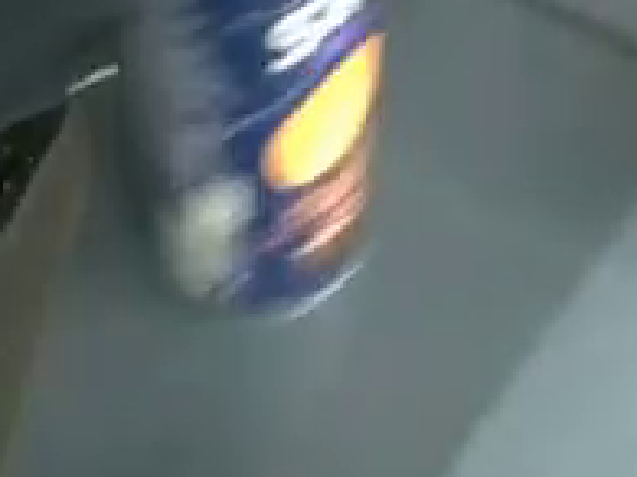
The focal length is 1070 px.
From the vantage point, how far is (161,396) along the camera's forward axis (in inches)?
13.04

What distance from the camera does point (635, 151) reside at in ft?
1.296

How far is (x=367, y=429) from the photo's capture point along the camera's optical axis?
1.068 ft

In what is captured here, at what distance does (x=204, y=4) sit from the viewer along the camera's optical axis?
25.5 cm

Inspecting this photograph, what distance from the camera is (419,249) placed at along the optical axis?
14.43 inches

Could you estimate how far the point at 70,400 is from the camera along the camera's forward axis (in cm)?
33.0

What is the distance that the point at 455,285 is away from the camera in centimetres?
35.8

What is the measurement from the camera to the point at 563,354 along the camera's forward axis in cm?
34.2

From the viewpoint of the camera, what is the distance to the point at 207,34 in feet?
0.857

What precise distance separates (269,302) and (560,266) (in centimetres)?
10.1

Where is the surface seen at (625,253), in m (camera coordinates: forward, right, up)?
(0.366, 0.108, -0.005)

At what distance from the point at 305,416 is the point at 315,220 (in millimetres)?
60

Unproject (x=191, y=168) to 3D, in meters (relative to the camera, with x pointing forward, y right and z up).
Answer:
(0.300, -0.034, 0.020)

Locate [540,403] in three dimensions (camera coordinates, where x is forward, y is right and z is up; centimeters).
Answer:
(33.1, 7.0, -5.2)

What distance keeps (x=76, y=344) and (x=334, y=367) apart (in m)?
0.081

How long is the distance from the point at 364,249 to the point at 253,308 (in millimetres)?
44
